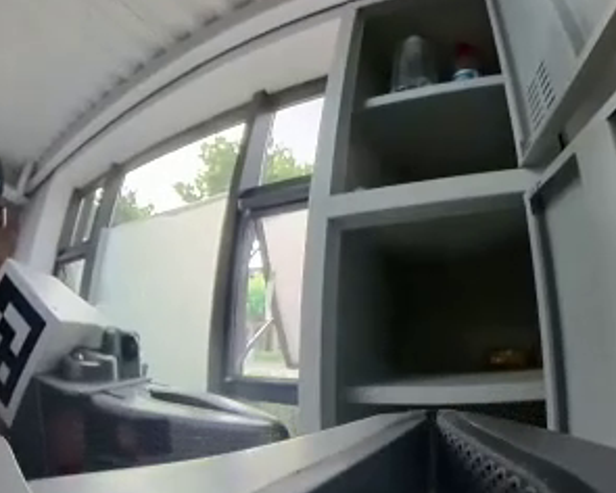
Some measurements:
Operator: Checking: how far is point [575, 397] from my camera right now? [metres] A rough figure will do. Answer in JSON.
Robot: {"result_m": 0.18}
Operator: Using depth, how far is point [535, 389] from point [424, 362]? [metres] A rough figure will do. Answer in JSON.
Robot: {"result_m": 0.39}
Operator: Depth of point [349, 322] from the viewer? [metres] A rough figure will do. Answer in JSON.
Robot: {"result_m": 0.42}
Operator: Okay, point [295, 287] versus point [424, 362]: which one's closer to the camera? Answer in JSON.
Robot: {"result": "point [424, 362]"}
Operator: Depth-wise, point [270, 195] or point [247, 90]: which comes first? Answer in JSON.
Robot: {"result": "point [270, 195]"}
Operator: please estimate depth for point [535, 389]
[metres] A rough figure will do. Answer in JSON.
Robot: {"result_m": 0.26}
